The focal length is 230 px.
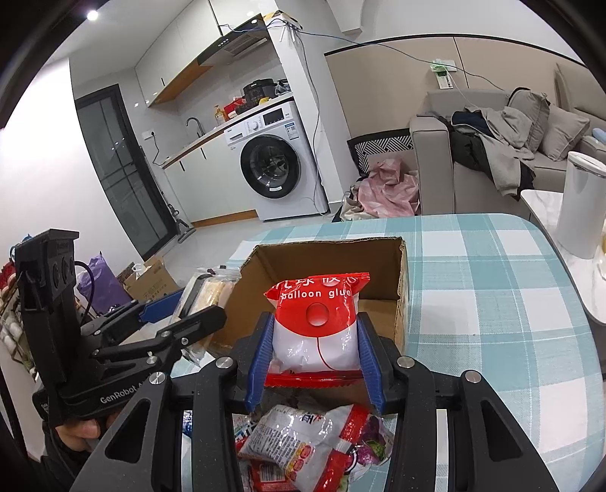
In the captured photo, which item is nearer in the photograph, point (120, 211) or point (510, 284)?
point (510, 284)

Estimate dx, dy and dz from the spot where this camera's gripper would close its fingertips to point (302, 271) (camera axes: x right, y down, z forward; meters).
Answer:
(-0.017, -0.025, 0.176)

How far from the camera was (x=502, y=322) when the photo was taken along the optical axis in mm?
205

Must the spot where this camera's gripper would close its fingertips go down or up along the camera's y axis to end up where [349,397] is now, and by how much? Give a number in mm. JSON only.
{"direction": "down", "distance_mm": 64}

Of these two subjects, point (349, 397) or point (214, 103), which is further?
point (214, 103)

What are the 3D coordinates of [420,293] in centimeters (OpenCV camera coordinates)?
(14.4, 4.2, 29.0)

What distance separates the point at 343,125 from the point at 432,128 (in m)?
0.912

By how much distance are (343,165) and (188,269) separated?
1.447 meters

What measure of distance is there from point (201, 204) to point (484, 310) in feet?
8.283

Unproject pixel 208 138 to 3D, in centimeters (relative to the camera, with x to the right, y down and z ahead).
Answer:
(-90.3, -106.1, 164.3)

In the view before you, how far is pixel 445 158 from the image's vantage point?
903 millimetres

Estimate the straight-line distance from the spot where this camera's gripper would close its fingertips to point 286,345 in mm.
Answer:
26

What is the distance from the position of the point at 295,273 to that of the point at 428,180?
3.353 feet

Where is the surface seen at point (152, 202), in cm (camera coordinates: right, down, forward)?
(-178.5, -66.0, 205.3)

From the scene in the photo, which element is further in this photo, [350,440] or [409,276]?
[409,276]

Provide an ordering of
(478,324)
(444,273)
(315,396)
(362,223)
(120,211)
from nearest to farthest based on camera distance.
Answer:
(315,396)
(478,324)
(444,273)
(362,223)
(120,211)

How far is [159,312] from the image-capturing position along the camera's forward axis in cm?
17.5

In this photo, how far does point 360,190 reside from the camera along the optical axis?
5.077 ft

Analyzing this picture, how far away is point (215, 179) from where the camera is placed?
192.2 cm

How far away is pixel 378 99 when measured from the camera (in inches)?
55.96

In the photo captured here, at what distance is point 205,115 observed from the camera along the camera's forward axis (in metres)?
1.993

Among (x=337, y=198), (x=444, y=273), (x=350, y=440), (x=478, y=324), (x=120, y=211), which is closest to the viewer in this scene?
(x=350, y=440)

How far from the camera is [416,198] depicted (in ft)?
4.239

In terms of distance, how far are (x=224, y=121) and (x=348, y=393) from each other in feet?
7.914

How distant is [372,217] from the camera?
1.329 m

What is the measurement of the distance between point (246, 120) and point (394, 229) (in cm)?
143.5

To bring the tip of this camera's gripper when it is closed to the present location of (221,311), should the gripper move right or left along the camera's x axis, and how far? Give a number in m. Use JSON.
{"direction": "left", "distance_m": 0.069}
